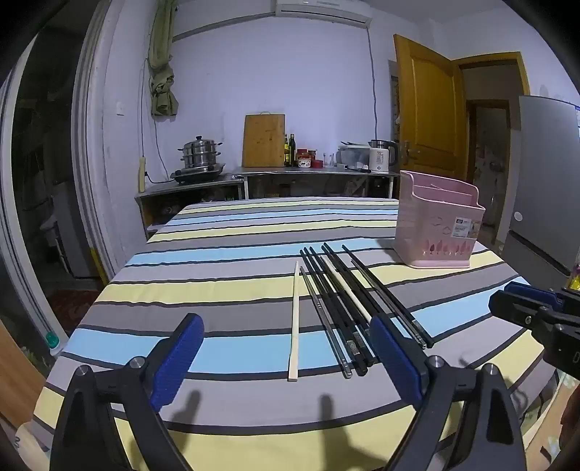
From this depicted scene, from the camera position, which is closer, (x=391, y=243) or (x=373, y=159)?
(x=391, y=243)

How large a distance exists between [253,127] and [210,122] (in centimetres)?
35.7

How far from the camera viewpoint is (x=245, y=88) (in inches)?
54.74

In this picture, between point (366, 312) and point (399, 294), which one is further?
point (399, 294)

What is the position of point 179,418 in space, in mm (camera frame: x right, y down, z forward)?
(-85, 129, 123)

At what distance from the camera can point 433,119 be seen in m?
1.282

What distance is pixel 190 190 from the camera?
1.392m

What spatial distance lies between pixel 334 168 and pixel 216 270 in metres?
1.454

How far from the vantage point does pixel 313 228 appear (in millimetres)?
466

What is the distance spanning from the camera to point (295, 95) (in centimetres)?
146.4

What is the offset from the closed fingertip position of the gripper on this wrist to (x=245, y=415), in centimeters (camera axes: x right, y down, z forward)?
(-3.2, 8.8, 0.3)

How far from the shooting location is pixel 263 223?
1.658ft

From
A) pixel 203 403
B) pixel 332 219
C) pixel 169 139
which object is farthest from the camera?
pixel 169 139

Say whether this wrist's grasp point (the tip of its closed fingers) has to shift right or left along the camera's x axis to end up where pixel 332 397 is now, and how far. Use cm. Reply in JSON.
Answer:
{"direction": "right", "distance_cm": 3.5}

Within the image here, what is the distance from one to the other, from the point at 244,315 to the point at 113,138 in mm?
1349

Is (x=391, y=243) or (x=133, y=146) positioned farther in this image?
(x=133, y=146)

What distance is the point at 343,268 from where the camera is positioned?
32.2 centimetres

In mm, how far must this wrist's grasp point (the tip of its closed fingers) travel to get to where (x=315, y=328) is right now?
102

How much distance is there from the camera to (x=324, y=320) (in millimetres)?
227

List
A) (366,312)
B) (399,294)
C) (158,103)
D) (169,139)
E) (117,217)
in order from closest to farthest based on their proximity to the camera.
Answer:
(366,312)
(399,294)
(117,217)
(158,103)
(169,139)

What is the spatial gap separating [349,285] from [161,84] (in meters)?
1.869

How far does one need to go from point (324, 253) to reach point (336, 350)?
20.1cm

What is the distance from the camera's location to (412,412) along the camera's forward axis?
122mm

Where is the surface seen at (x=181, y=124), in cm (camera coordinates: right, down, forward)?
(-86.6, -105.3, 144.2)

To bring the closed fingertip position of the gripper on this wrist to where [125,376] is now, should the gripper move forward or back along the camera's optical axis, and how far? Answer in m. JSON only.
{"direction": "back", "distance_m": 0.078}

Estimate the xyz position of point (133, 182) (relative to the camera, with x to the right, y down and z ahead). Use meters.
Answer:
(-0.999, -0.459, 1.134)

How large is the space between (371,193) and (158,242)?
1759 mm
